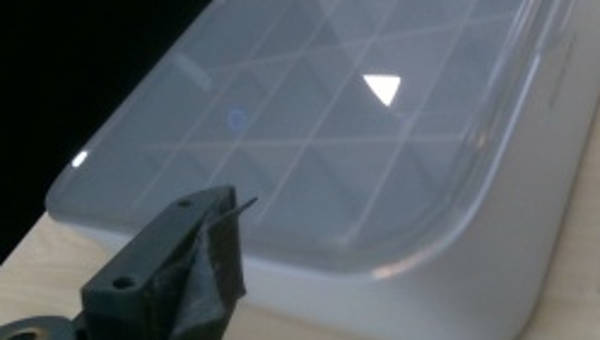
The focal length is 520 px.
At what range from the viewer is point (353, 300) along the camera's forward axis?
7.58 inches

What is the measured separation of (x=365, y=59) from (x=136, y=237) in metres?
0.195

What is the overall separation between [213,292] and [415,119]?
14.4 centimetres

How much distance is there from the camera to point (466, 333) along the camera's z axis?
18.8 centimetres

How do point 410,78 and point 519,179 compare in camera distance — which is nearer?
point 519,179

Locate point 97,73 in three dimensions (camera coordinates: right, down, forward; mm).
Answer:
(-427, -206, 1196)

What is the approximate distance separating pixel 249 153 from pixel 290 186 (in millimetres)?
45

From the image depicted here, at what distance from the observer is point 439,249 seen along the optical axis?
15.6cm

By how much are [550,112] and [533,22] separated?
3.6cm

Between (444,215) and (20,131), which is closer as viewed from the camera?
(444,215)

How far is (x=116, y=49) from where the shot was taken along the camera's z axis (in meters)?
1.227

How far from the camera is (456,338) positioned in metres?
0.191

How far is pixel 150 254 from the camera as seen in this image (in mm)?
79

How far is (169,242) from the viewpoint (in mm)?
82

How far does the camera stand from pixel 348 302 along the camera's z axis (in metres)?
0.200

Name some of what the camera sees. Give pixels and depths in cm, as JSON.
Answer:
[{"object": "box", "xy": [372, 155], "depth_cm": 20.6}]

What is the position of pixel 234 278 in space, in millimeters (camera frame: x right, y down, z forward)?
(-11, 20, 98)

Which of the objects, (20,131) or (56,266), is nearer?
(56,266)
